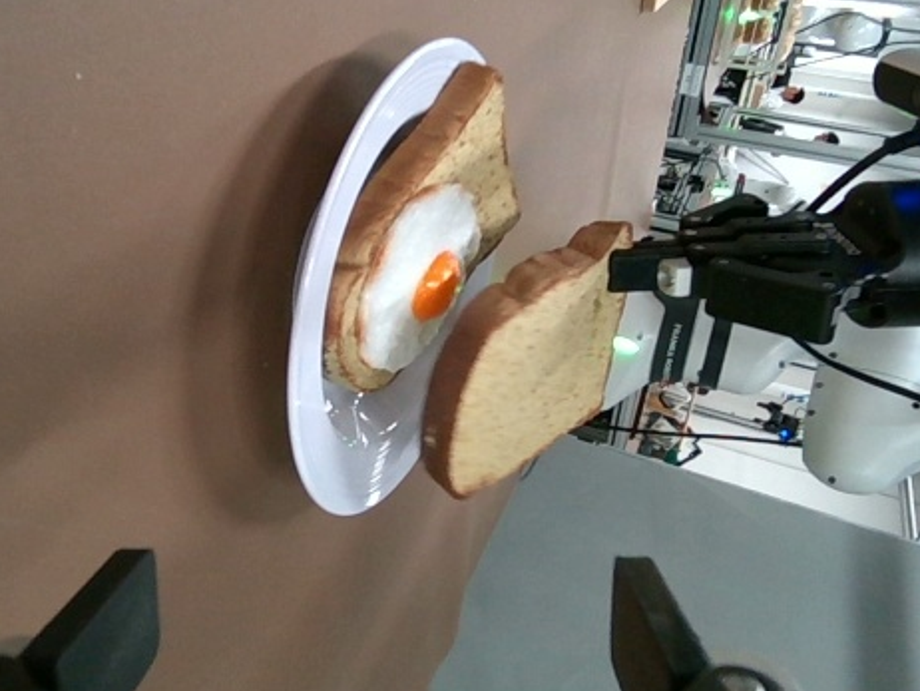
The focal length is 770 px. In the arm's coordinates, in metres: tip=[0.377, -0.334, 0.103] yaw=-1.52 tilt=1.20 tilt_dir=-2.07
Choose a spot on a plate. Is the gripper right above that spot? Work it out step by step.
Plate: at (355, 439)
Going straight down, the gripper lands at: (7, 447)
Gap right in the image ≈ 0.137 m
Gap up in the image ≈ -0.109 m
Image right, in the arm's axes = (cos(yaw), sin(yaw)) = (cos(-1.52), sin(-1.52)) = (0.051, -0.999)
Image up, in the arm's axes = (-sin(yaw), cos(yaw)) = (0.999, 0.051)
Move = gap right × image right + gap up × image up = 0.137 × (0.051, -0.999) + (-0.109) × (0.999, 0.051) = (-0.102, -0.142) m
Goal = tip + move = (0.377, -0.334) + (-0.102, -0.142) = (0.275, -0.476) m
Distance to move = √((-0.102)² + (-0.142)²) = 0.175 m
Lined up (within 0.02 m)? 0.175 ≥ 0.02, so no
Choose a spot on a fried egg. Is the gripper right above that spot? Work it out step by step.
Fried egg: at (425, 257)
Going straight down, the gripper lands at: (7, 447)
Gap right in the image ≈ 0.178 m
Gap up in the image ≈ -0.030 m (measured parallel to the ground, though from here the point appears above the landing spot)
Image right, in the arm's axes = (cos(yaw), sin(yaw)) = (cos(-1.52), sin(-1.52)) = (0.051, -0.999)
Image up, in the arm's axes = (-sin(yaw), cos(yaw)) = (0.999, 0.051)
Move = gap right × image right + gap up × image up = 0.178 × (0.051, -0.999) + (-0.030) × (0.999, 0.051) = (-0.021, -0.179) m
Goal = tip + move = (0.377, -0.334) + (-0.021, -0.179) = (0.356, -0.513) m
Distance to move = √((-0.021)² + (-0.179)²) = 0.180 m
Lined up (within 0.02 m)? 0.180 ≥ 0.02, so no
